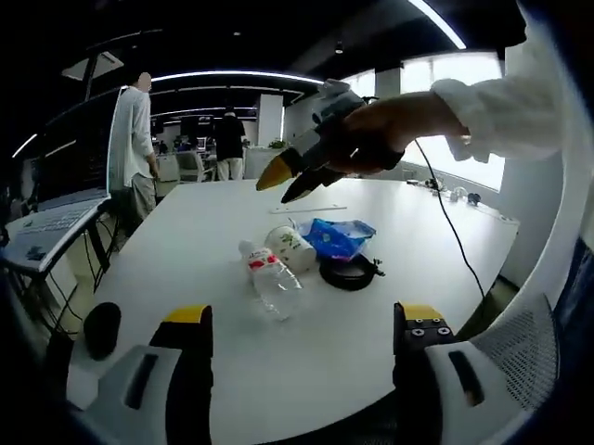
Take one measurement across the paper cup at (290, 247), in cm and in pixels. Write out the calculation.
Physical span ~ 10.4 cm
Edges: (272, 230), (312, 267)
Apparent span = sqrt((312 - 272)**2 + (267 - 230)**2) = 54 px
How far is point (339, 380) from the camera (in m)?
0.16
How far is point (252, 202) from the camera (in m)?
0.73
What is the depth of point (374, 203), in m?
0.84
